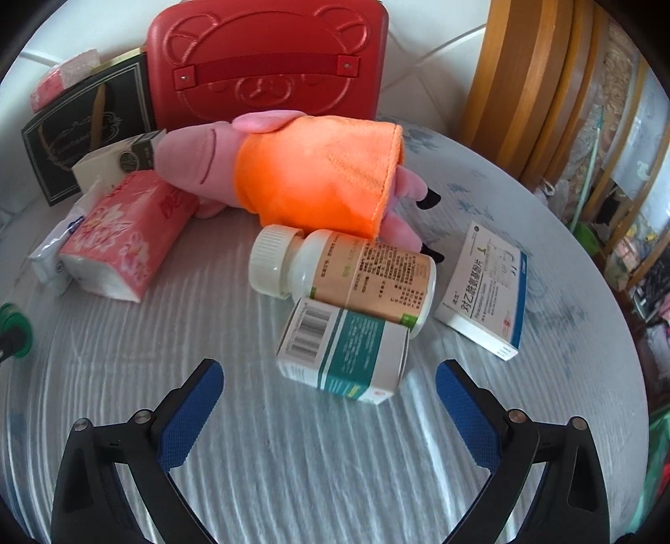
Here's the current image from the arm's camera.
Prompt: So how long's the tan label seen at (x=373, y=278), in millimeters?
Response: Looks like 57 mm.

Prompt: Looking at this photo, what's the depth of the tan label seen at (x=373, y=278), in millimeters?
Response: 128 mm from the camera.

